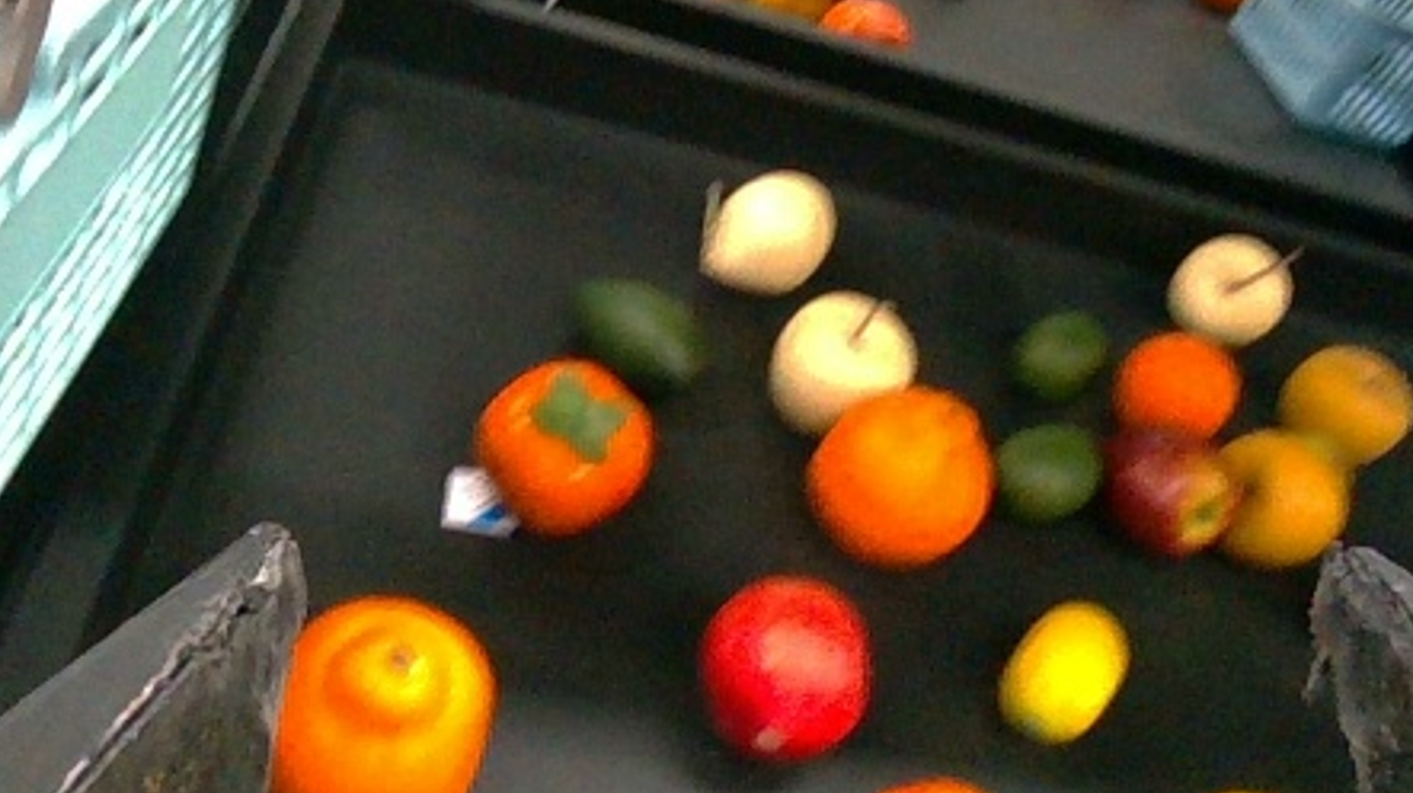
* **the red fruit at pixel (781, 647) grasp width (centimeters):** 7.5
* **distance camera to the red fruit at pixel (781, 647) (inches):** 22.2
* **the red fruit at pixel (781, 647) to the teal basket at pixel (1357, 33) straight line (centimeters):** 115.7
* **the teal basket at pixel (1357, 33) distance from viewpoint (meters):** 1.380
